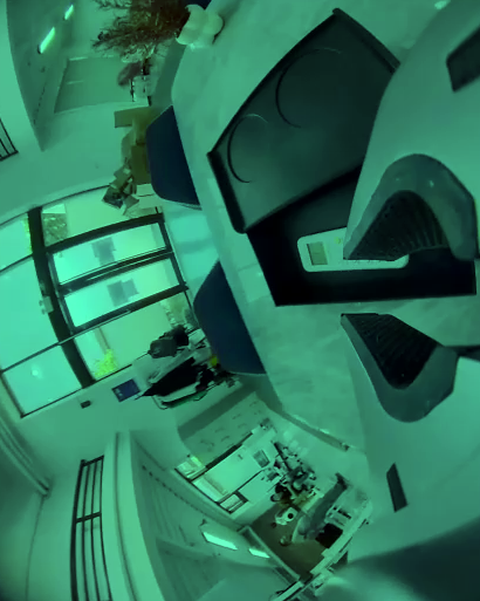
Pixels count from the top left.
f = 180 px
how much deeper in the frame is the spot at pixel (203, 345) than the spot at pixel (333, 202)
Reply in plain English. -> About 3.06 m.
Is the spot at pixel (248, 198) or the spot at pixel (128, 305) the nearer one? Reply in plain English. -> Pretty sure it's the spot at pixel (248, 198).
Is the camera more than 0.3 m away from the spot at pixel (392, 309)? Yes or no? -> No.
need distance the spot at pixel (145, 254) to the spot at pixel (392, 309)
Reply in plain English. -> I'd say 3.78 m.
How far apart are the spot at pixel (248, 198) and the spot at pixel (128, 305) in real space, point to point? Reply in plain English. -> 3.63 m
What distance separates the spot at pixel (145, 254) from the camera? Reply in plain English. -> About 3.23 m.
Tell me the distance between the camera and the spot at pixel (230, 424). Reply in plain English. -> 3.51 m, roughly.
